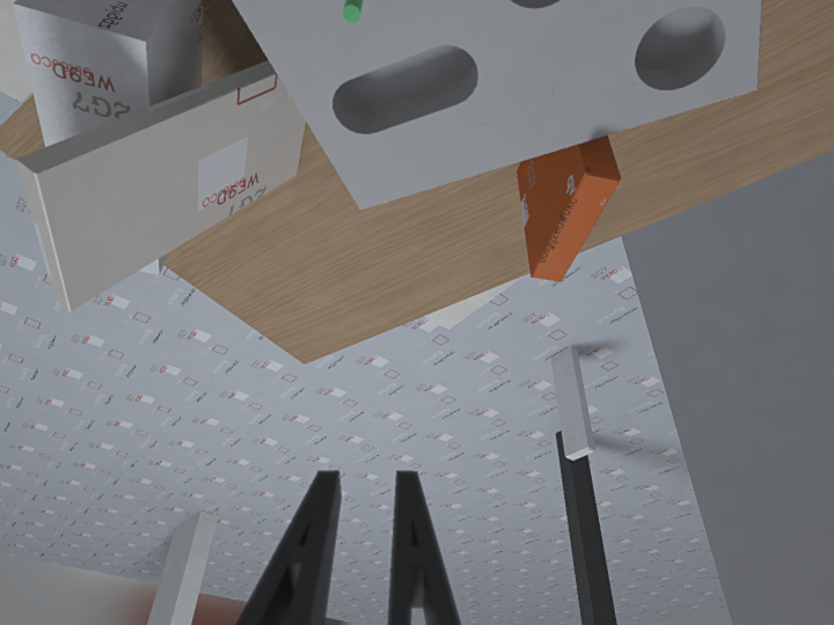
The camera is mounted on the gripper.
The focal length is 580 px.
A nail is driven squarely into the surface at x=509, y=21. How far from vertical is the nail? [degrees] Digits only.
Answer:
0
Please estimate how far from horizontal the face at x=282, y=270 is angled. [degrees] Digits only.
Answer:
0
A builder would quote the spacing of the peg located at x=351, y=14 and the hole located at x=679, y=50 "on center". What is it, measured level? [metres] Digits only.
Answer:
0.11
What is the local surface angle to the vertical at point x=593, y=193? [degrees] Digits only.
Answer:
90
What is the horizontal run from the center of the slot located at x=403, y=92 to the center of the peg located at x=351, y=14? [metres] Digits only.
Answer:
0.04
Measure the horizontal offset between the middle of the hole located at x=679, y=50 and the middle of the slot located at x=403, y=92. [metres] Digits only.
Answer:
0.10
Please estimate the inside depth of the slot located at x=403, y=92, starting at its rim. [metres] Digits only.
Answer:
0.02
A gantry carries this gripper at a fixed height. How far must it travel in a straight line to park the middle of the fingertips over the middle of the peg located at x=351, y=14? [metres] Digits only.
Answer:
0.04
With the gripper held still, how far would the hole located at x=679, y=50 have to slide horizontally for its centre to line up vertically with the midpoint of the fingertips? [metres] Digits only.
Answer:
0.10
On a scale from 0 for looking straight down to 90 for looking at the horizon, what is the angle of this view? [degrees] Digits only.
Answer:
50
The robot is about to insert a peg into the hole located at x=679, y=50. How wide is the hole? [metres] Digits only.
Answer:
0.03
